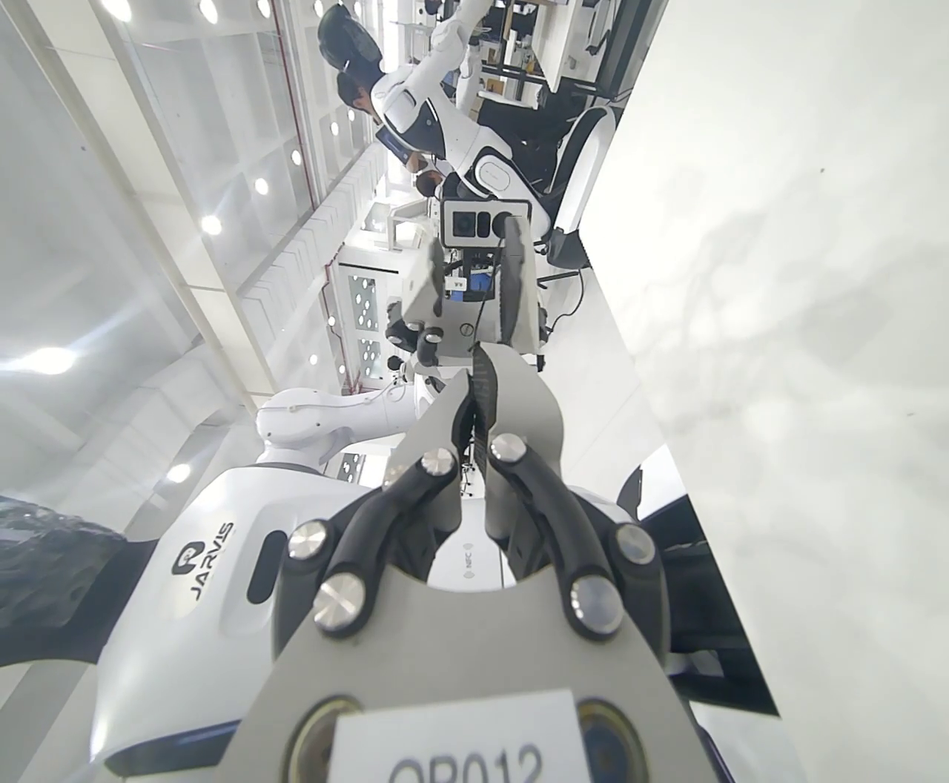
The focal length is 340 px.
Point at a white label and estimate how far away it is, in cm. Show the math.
Location: (525, 738)
Endpoints: (334, 736), (580, 736)
Size in pixels = 580 - 334 = 246 px
Actual size: about 3.3 cm
Distance from the camera = focal length * actual size / size in pixels = 340 * 3.3 / 246 = 4.6 cm
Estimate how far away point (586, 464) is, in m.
2.02
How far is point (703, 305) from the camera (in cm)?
26.8
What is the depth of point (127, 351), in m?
3.42
